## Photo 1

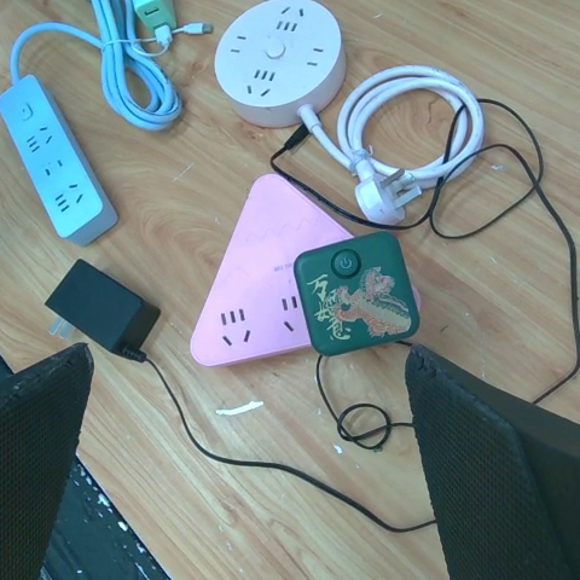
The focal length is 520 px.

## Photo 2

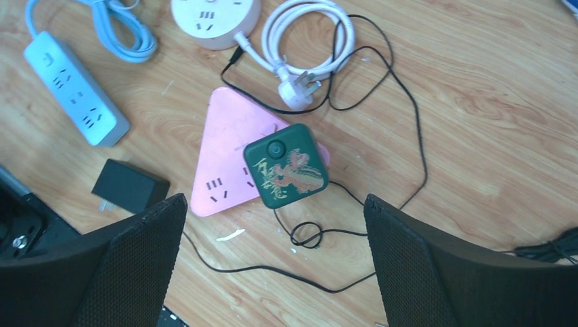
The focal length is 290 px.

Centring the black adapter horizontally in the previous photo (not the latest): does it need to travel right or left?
right
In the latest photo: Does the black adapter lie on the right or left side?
left
